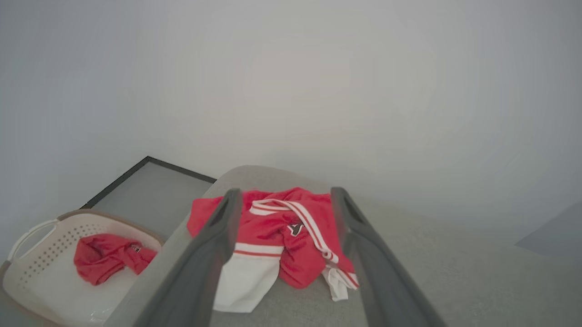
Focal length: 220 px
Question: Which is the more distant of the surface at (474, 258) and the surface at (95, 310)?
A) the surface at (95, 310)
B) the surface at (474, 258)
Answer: A

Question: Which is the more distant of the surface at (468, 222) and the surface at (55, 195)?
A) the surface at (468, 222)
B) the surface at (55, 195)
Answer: A

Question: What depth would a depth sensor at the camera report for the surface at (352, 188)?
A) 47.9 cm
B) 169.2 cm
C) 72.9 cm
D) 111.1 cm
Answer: C

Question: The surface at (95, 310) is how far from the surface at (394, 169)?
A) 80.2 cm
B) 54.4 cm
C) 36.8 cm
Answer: A

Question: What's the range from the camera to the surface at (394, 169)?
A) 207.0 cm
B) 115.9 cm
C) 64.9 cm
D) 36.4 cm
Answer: C

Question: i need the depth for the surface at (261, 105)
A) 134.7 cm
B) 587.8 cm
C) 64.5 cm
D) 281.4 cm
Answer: C

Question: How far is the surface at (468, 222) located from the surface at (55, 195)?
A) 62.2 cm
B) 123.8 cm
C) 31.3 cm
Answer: B

